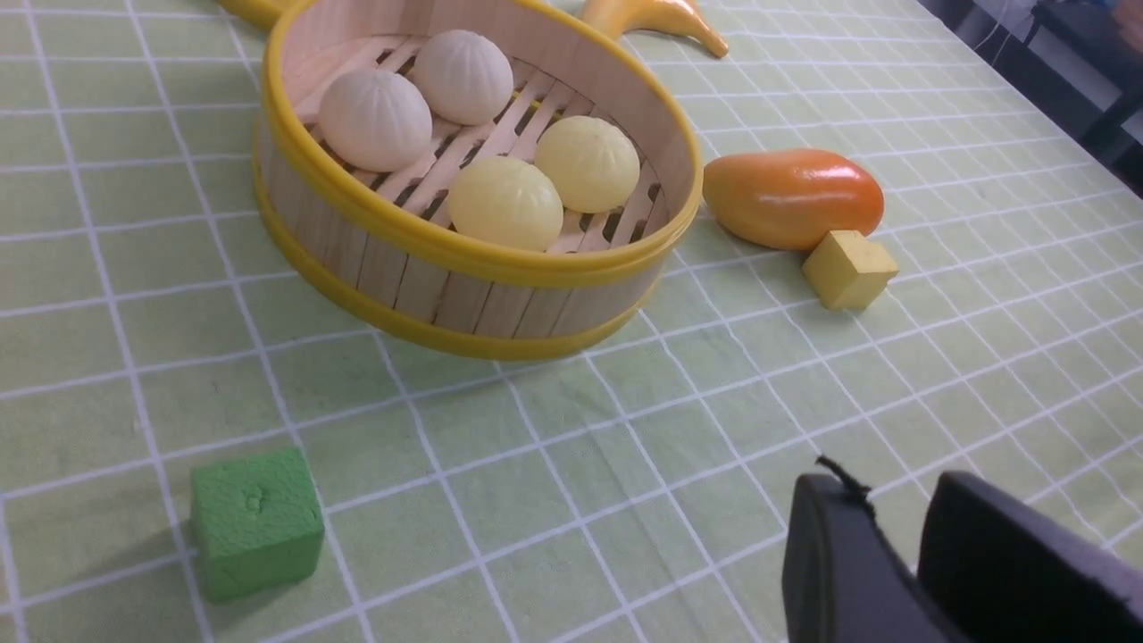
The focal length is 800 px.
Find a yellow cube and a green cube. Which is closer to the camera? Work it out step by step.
Yellow cube: pixel (851, 269), depth ≈ 48.1 cm
Green cube: pixel (255, 510), depth ≈ 26.1 cm
Depths: 26.1 < 48.1
Closer: green cube
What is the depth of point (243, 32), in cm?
46.6
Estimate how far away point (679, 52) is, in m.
0.67
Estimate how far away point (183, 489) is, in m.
0.29
